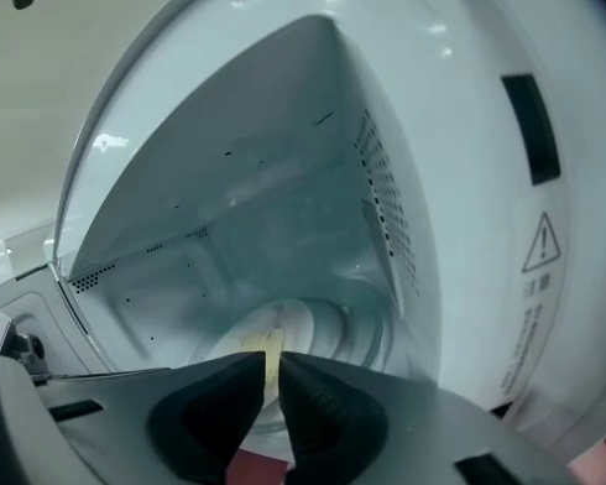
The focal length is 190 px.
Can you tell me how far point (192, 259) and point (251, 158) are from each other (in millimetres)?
232

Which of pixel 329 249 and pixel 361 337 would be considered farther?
pixel 329 249

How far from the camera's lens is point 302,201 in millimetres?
284

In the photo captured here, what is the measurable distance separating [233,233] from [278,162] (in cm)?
18.1

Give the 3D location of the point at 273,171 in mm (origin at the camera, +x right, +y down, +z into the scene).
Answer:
(-33, -85, 215)

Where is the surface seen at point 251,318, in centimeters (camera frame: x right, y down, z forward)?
(-6.6, 10.0, 22.6)

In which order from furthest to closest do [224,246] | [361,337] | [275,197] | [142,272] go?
[224,246] > [275,197] > [142,272] > [361,337]

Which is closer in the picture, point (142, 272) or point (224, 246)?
point (142, 272)

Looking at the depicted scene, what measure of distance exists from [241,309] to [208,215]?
0.179m

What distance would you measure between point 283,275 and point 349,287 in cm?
12.4

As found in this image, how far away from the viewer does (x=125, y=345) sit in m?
0.138

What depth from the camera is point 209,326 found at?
0.885ft

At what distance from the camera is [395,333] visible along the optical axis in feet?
0.483

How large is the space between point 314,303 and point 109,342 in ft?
0.839

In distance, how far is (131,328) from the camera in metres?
0.160

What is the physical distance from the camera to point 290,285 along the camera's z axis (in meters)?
0.332

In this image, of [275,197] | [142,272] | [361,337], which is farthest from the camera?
[275,197]

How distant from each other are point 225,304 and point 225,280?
0.163ft

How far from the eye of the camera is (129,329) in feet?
0.508

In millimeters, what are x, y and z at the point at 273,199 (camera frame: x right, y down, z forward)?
(-45, -68, 292)

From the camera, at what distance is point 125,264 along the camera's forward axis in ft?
0.561

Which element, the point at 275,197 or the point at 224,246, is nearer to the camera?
the point at 275,197

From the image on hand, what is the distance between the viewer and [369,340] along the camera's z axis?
151 mm
